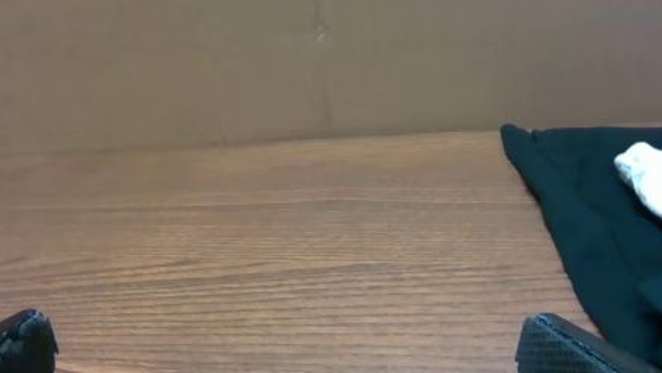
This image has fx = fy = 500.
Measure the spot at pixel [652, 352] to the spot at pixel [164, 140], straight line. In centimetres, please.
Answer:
Best guess: 58.5 cm.
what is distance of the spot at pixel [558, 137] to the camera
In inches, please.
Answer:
Somewhere near 21.8 in.
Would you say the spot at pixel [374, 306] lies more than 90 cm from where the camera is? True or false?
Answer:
False
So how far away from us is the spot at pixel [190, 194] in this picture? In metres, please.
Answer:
Roughly 0.555 m.
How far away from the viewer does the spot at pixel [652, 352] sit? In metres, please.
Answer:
The camera is 0.299 m from the spot at pixel [652, 352].
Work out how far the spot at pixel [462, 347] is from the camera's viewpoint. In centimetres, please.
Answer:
Maybe 33.2 cm.
